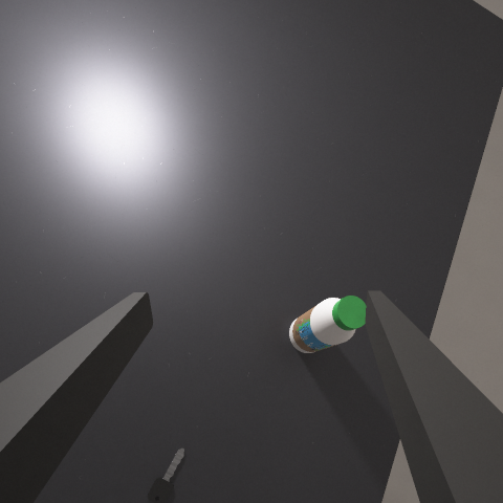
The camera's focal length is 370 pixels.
<question>In the wrist camera image, what side-to-side and up-down translation aligns the tool tip with the key seen at (165, 483), in cm? Digits only. Use signs: + is right and down.</question>
<answer>(-11.0, +25.5)</answer>
<question>fingers -> the bottle seen at (328, 324): lateral, vertical, depth, in cm? Digits only. Count right and down and forward as positive.</question>
<answer>(+4.7, +10.4, +16.0)</answer>
<question>what correction lines the end effector up with the point at (14, 178)? horizontal and vertical
Report lengths in cm. Digits only. Count right and down as positive.</question>
<answer>(-30.9, -1.3)</answer>
<question>Figure out the distance from the fingertips to the point at (160, 268). Report lengths in cm. Digits only.</question>
<answer>30.4</answer>
<question>distance left right from fingers to the point at (255, 383), in cm? Digits only. Positive means right.</question>
<answer>-3.0</answer>
<question>How far to go forward till I'm level with the key seen at (165, 483), in cm? Digits only.</question>
<answer>11.3</answer>
<question>Along the tool's pointing axis, how far past the tip is the point at (14, 178), in cm? Digits only.</question>
<answer>27.7</answer>
